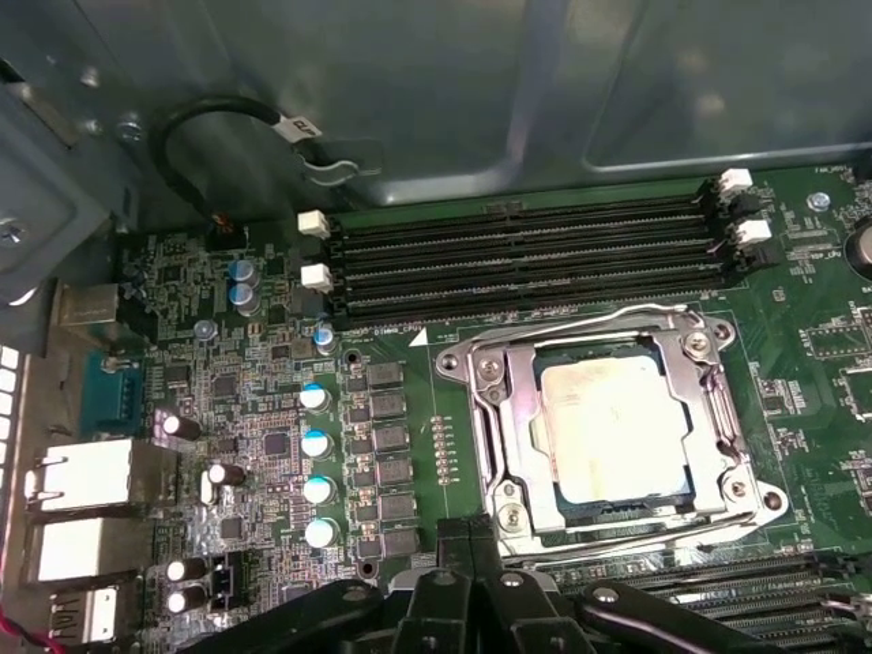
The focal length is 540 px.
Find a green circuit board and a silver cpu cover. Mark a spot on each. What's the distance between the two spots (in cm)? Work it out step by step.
Green circuit board: pixel (797, 364), depth ≈ 18.2 cm
Silver cpu cover: pixel (609, 443), depth ≈ 16.5 cm
Offset in the image plane ≈ 7.3 cm
Depth offset = 18.2 − 16.5 = 1.7 cm
Total distance = √(offset in the image plane² + depth offset²) = √(7.3² + 1.7²) = 7.5 cm
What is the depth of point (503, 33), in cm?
13.9
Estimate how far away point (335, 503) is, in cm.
16.7
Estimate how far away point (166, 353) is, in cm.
18.3
